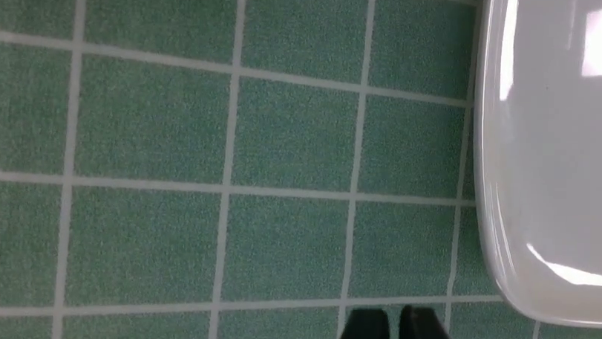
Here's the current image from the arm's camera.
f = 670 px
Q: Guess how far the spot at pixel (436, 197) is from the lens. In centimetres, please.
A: That's 26.4 centimetres.
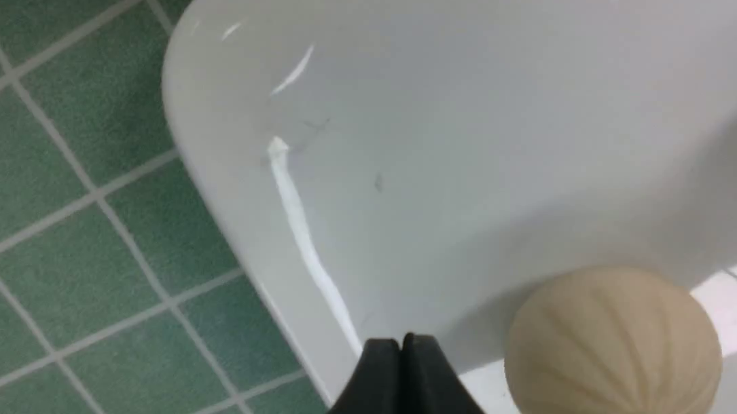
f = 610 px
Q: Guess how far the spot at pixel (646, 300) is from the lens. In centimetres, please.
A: That's 14.2 centimetres.
